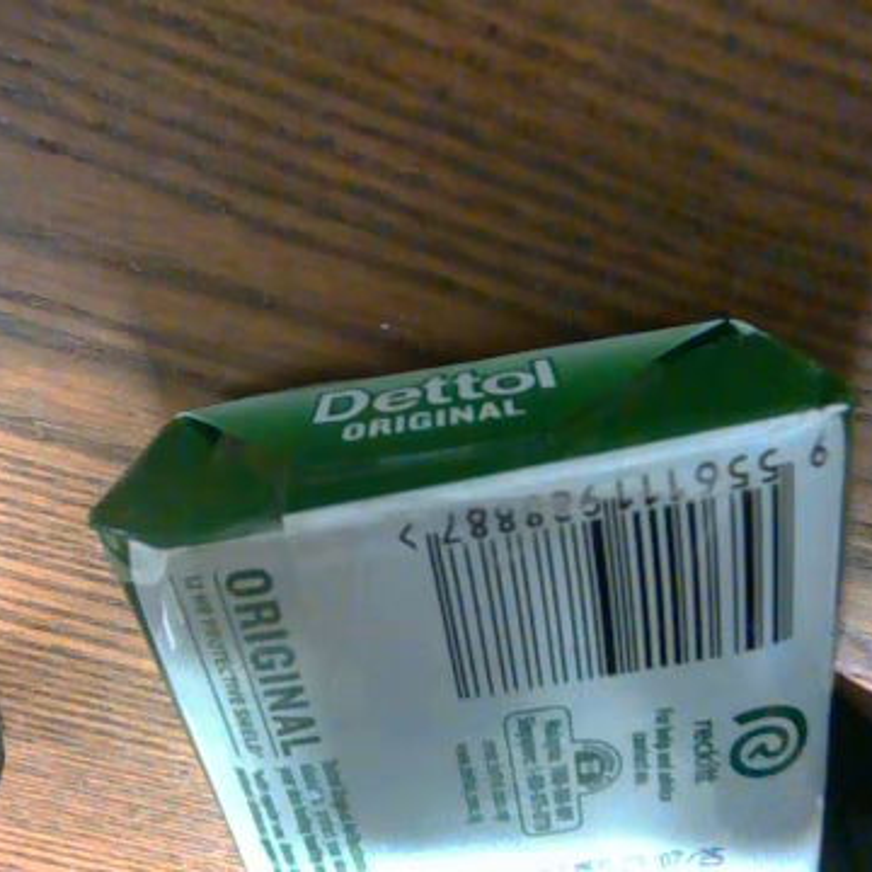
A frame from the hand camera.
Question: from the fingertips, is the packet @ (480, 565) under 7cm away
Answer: Yes.

